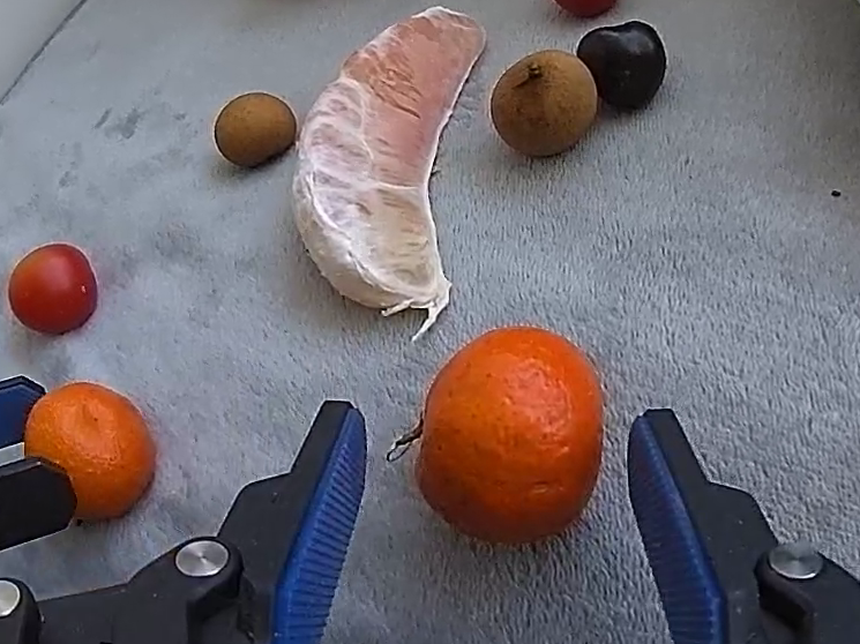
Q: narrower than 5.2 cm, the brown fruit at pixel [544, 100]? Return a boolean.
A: True
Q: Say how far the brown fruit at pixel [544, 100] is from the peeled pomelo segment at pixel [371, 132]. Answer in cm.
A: 5.2 cm
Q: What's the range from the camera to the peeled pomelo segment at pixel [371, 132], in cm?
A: 19.8 cm
